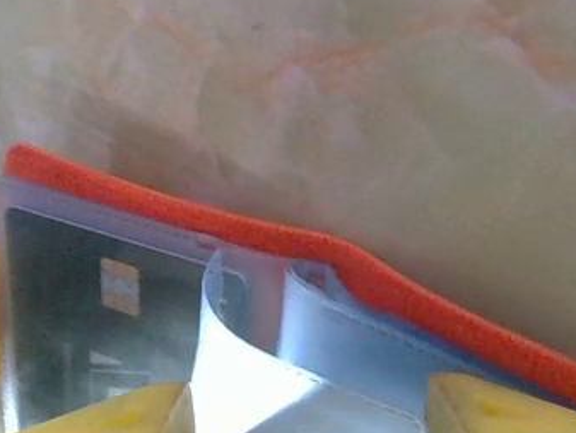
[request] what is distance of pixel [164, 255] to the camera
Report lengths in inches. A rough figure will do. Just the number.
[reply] 5
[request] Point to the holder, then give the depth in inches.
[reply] [429, 310], 4 inches
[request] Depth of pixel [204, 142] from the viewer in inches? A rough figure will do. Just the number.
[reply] 5
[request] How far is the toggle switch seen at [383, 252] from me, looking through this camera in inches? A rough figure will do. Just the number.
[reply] no toggle switch in view
